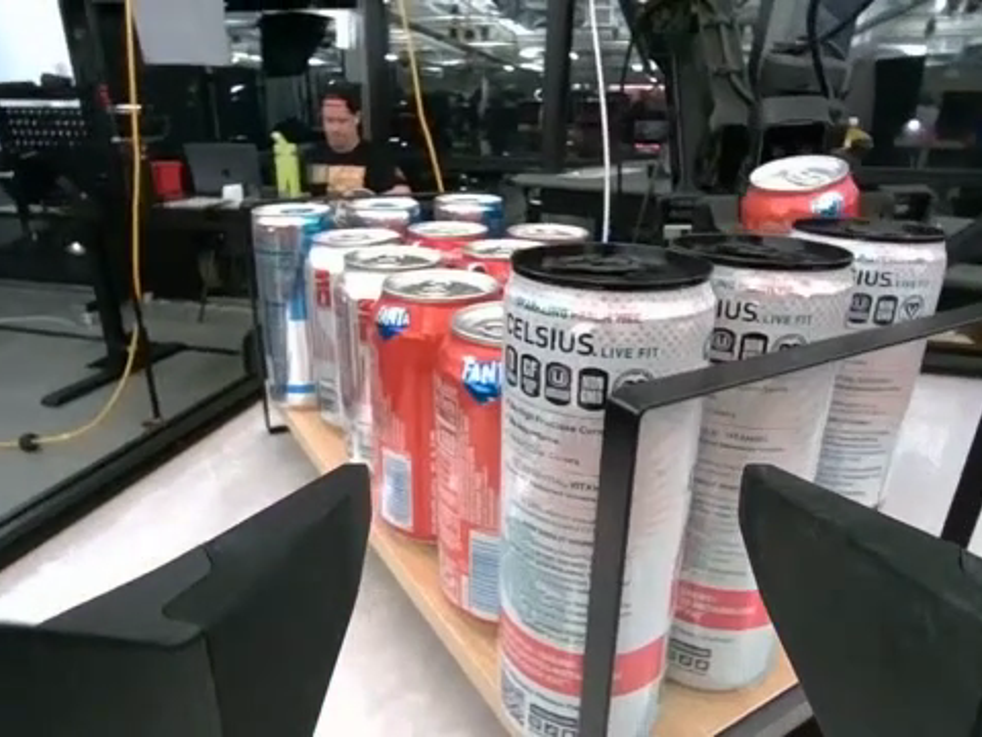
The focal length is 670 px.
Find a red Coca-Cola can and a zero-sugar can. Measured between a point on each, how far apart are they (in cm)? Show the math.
Red Coca-Cola can: at (424, 295), depth ~ 28.2 cm
Zero-sugar can: at (469, 377), depth ~ 22.8 cm
Gap across the image ~ 4.0 cm
Depth gap = 28.2 - 22.8 = 5.4 cm
Distance = sqrt(gap across the image**2 + depth gap**2) = sqrt(4.0**2 + 5.4**2) = 6.7 cm
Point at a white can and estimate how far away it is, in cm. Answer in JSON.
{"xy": [901, 258], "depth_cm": 23.1}
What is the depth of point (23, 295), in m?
3.574
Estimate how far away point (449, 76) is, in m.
3.380
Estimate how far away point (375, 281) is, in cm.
32.6
